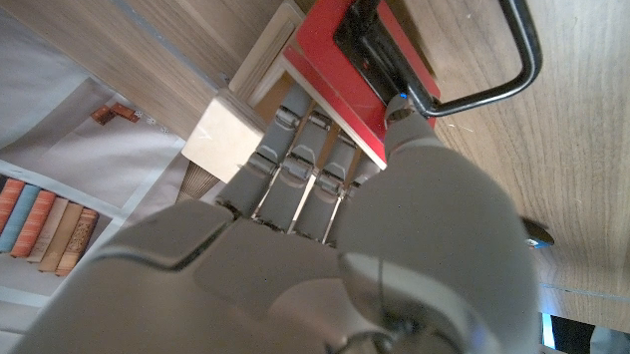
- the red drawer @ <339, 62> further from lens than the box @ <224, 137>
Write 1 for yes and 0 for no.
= 0
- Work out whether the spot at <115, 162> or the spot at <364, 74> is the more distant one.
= spot at <115, 162>
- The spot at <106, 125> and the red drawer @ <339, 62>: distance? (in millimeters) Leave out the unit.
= 535
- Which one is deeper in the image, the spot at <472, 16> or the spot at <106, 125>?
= spot at <106, 125>
